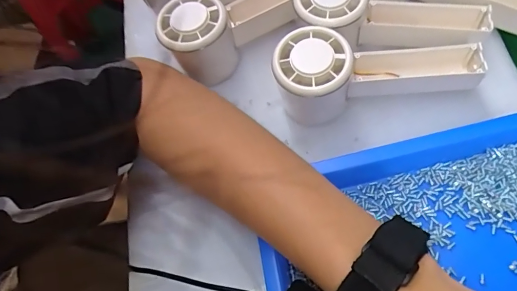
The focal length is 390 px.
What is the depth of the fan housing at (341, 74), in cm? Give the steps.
Edges: (279, 92), (481, 44)
Physical span: about 16.1 cm
Apparent span = sqrt((481 - 279)^2 + (92 - 44)^2) = 208 px
Depth = focal length * physical span / apparent span = 390 * 16.1 / 208 = 30.2 cm
